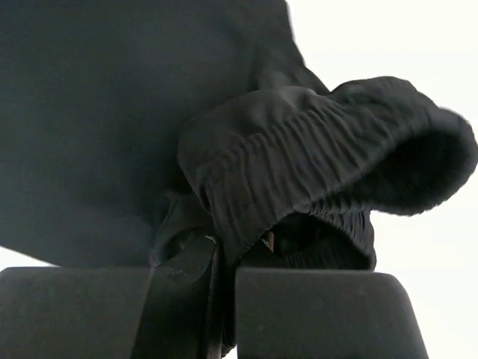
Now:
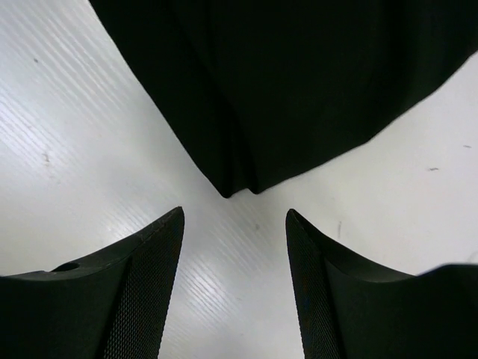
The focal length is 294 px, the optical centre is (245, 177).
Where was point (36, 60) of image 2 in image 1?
out of view
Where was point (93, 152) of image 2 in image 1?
out of view
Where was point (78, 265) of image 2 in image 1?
on the gripper
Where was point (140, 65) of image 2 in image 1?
out of view
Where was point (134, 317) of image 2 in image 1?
on the gripper
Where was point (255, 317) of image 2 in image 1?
hidden
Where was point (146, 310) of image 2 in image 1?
on the gripper
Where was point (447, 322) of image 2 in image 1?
on the gripper
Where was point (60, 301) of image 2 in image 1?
on the gripper
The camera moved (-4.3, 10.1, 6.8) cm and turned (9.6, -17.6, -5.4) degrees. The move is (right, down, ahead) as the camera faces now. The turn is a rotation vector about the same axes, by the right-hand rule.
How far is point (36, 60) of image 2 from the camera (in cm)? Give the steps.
Same point in image 1: out of view, so can't triangulate
Depth ≈ 16.2 cm
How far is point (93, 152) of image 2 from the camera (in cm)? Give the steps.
Same point in image 1: out of view, so can't triangulate
Depth ≈ 18.3 cm
